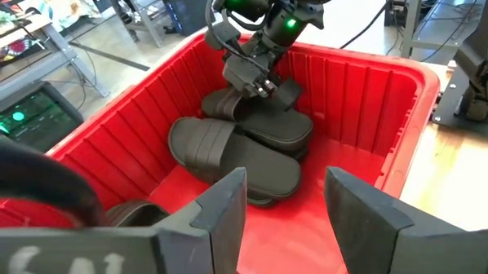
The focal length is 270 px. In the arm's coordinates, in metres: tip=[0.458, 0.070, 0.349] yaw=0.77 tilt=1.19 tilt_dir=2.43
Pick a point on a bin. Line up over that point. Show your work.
Bin: pixel (367, 100)
Spot straight below the gripper: below the image
Gap right in the image ≈ 0.122 m
Gap up in the image ≈ 0.279 m
Image right, in the arm's axes = (cos(yaw), sin(yaw)) = (cos(0.77), sin(0.77)) = (0.718, 0.696)
Image up, in the arm's axes = (-sin(yaw), cos(yaw)) = (-0.696, 0.718)
Move = gap right * image right + gap up * image up = 0.122 * (0.718, 0.696) + 0.279 * (-0.696, 0.718) = (-0.107, 0.285) m
Goal = tip + move = (0.458, 0.070) + (-0.107, 0.285) = (0.351, 0.355) m
Length of the move = sqrt((-0.107)^2 + 0.285^2) = 0.304 m
Lined up before moving (within 0.02 m)? 0.304 >= 0.02, so no
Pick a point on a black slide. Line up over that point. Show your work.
Black slide: pixel (210, 149)
Spot straight below the gripper: below the image
Gap right in the image ≈ -0.142 m
Gap up in the image ≈ 0.238 m
Image right, in the arm's axes = (cos(yaw), sin(yaw)) = (cos(0.77), sin(0.77)) = (0.718, 0.696)
Image up, in the arm's axes = (-sin(yaw), cos(yaw)) = (-0.696, 0.718)
Move = gap right * image right + gap up * image up = -0.142 * (0.718, 0.696) + 0.238 * (-0.696, 0.718) = (-0.268, 0.072) m
Goal = tip + move = (0.458, 0.070) + (-0.268, 0.072) = (0.190, 0.142) m
Length of the move = sqrt((-0.268)^2 + 0.072^2) = 0.278 m
Lined up before moving (within 0.02 m)? 0.278 >= 0.02, so no
